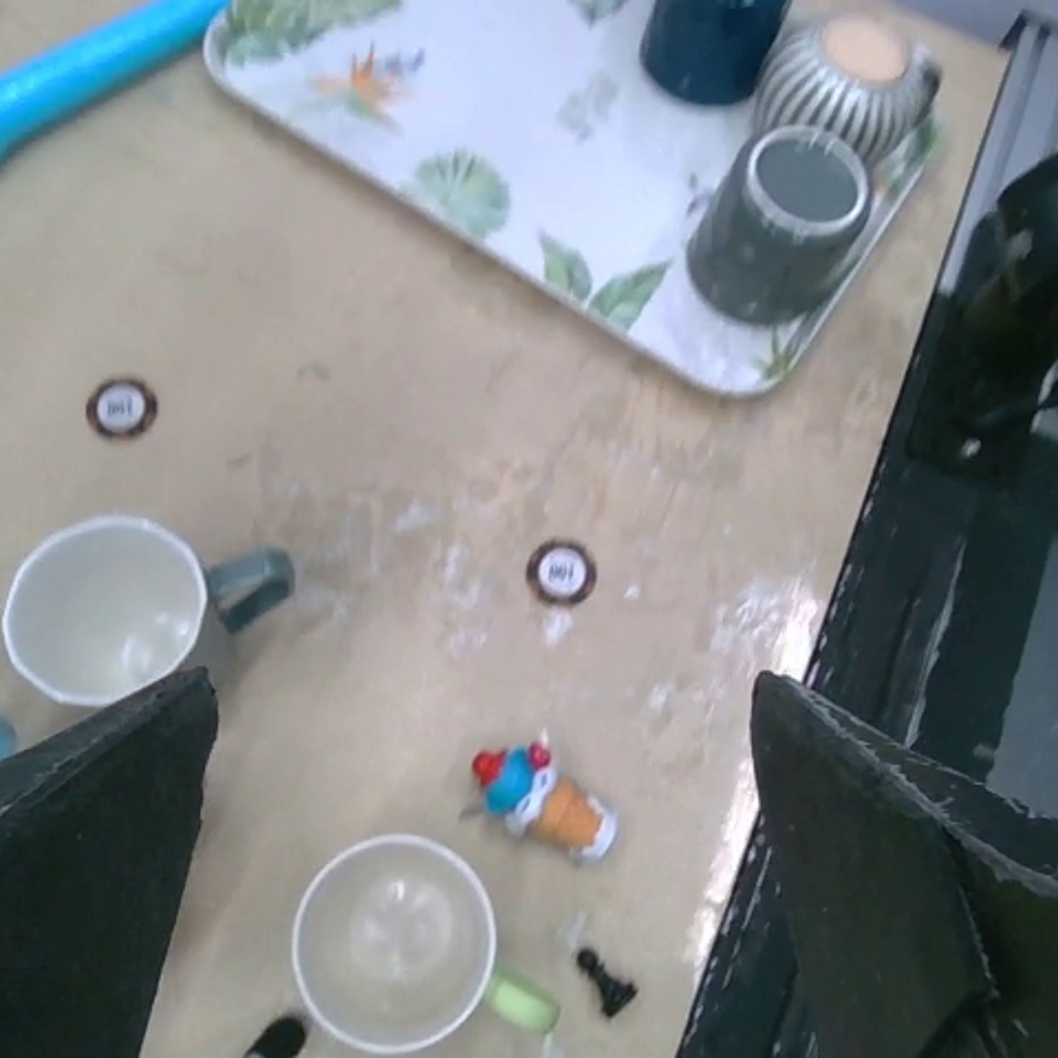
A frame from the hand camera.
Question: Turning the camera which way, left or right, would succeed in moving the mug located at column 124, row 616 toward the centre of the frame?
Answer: left

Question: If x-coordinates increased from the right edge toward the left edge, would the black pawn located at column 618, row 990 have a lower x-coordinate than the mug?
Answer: yes

